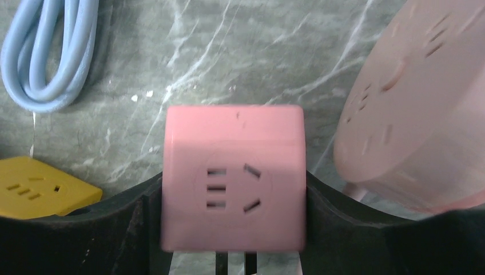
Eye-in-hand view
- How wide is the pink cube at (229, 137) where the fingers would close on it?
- 5.9 cm
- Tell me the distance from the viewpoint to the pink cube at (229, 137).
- 10.3 cm
